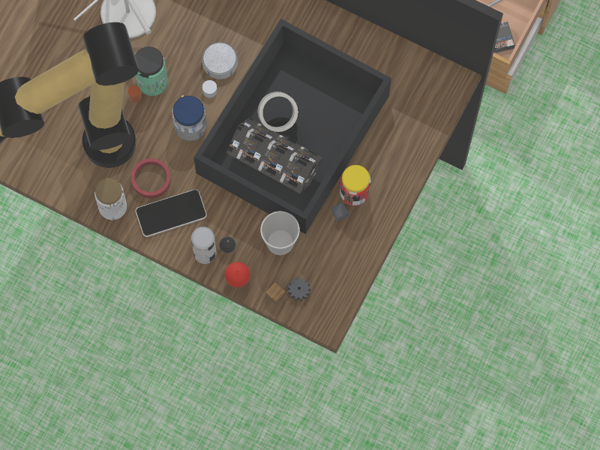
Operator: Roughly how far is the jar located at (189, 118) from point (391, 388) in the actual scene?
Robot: about 108 centimetres
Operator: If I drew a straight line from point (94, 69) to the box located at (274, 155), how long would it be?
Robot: about 60 centimetres
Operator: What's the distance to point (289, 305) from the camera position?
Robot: about 490 centimetres
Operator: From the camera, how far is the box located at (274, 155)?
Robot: about 489 centimetres
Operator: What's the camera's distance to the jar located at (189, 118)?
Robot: about 491 centimetres
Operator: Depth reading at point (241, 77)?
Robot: about 506 centimetres
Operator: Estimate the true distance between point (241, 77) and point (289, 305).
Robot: about 58 centimetres
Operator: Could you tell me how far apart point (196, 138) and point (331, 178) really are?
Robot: about 36 centimetres
